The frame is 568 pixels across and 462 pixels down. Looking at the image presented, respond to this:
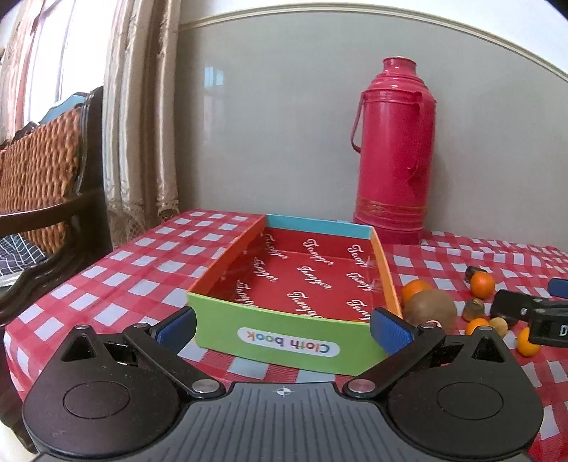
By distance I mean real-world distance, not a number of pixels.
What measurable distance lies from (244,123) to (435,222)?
0.524 meters

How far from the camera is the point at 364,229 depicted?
14.92 inches

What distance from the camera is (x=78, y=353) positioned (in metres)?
0.068

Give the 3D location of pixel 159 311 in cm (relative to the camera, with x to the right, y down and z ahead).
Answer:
(-13.4, 7.1, 25.9)

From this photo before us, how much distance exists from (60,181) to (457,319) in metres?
0.978

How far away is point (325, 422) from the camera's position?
49mm

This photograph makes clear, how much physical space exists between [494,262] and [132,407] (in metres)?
0.566

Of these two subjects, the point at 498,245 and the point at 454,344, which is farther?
the point at 498,245

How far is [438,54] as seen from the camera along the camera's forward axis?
1.396 ft

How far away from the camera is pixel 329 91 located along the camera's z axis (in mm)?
529

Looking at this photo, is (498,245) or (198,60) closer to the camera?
(498,245)

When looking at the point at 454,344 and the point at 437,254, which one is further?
the point at 437,254

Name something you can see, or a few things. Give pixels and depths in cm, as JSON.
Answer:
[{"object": "cardboard box", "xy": [284, 339], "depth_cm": 18.9}]

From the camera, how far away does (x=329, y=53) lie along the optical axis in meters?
0.494

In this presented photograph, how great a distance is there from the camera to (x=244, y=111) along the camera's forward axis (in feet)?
1.931

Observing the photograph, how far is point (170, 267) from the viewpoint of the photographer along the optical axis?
1.162 feet

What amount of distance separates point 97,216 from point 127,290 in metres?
0.485

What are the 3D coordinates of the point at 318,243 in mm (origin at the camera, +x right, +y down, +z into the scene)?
(53, -3, 405)
